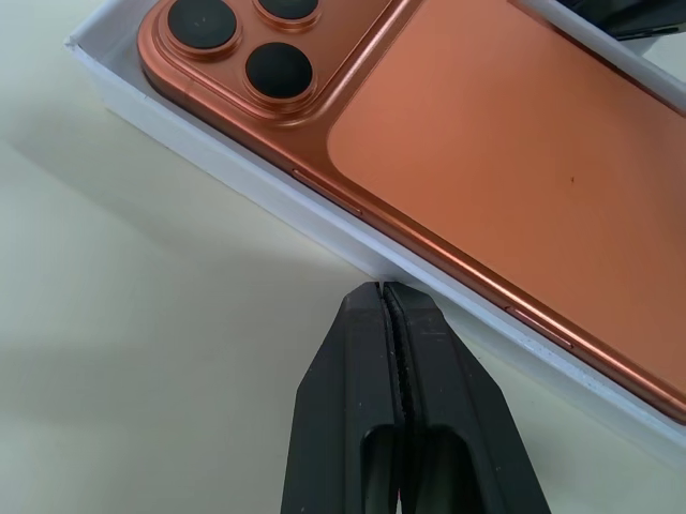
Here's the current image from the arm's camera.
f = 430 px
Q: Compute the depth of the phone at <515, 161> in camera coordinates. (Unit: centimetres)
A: 10 cm.
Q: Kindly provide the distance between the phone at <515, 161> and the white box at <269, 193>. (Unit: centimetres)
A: 6 cm.
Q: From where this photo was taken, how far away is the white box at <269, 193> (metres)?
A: 0.09 m.
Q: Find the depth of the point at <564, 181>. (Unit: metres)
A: 0.10 m.
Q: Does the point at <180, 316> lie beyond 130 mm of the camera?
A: No.
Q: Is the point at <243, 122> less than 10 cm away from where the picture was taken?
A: Yes.
